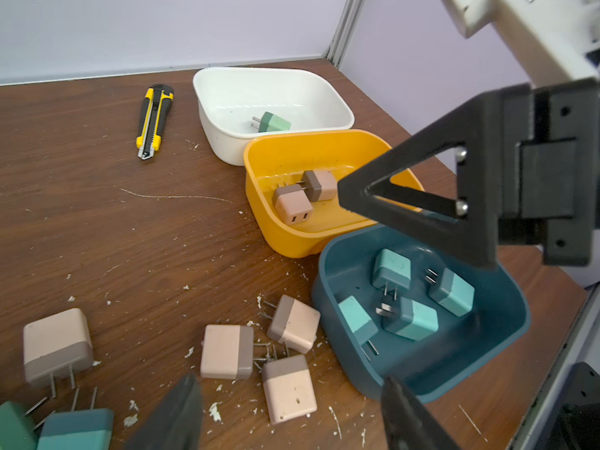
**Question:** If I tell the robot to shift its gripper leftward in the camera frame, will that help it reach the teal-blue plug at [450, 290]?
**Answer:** no

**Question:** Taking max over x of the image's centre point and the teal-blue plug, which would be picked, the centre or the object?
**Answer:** the object

